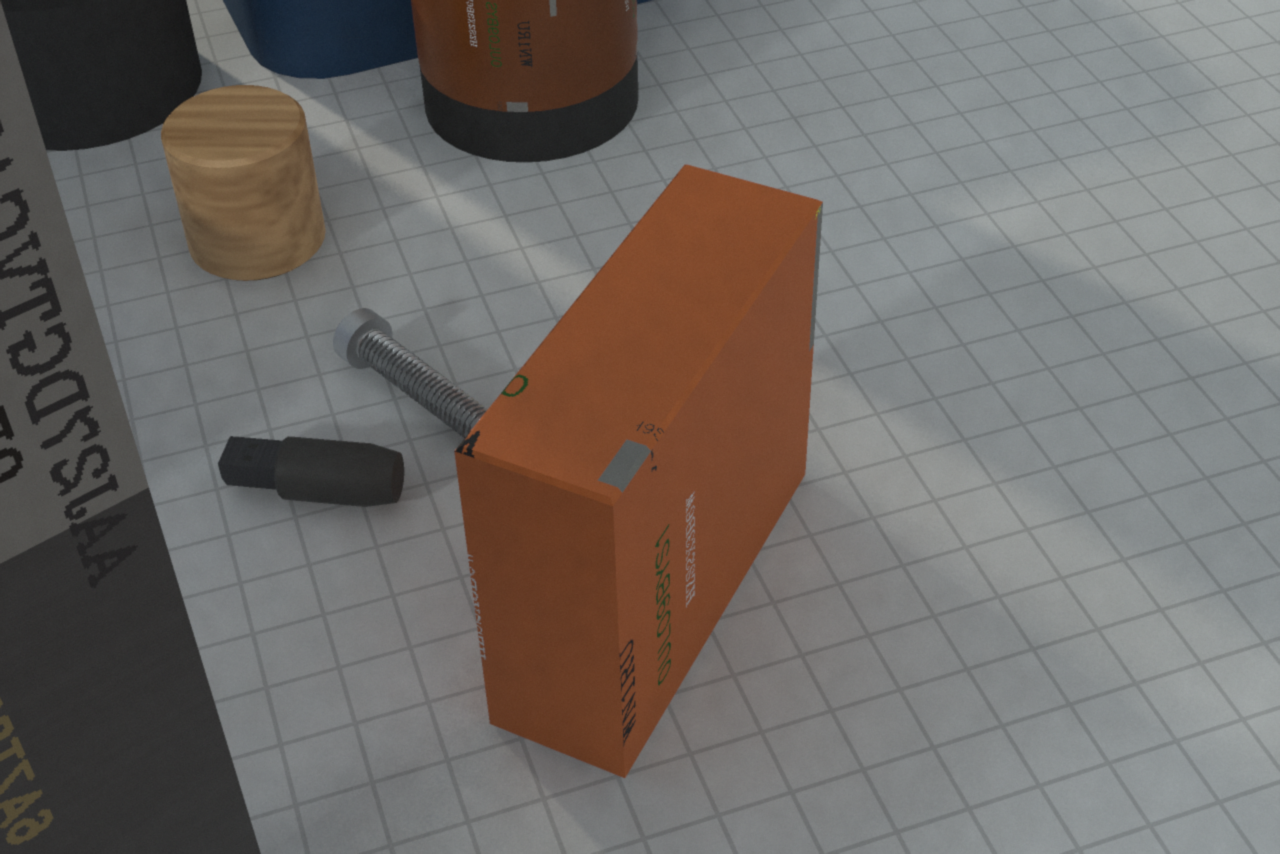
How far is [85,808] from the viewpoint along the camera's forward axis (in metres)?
0.17

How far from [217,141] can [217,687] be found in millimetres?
131

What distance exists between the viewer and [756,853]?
0.29m

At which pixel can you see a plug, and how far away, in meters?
(315,469), 0.345 meters

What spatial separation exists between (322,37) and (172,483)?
152 millimetres

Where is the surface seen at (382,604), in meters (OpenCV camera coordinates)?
(-0.049, 0.034, 0.335)

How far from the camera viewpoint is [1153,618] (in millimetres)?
328

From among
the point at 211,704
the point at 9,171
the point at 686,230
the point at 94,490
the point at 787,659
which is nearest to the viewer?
the point at 9,171

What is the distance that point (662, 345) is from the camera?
0.922ft

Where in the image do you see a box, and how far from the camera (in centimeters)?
(641, 465), 26.3 centimeters

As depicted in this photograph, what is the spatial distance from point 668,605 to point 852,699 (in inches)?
1.70

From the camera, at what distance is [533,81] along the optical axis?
42.2 centimetres

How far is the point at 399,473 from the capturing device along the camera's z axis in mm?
351

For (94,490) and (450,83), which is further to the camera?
(450,83)

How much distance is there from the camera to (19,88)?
0.401 feet

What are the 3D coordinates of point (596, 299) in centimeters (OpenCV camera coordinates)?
(-0.7, -2.1, 29.0)

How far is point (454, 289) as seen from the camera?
403 millimetres

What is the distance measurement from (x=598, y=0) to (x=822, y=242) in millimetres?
78

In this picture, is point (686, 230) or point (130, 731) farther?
point (686, 230)
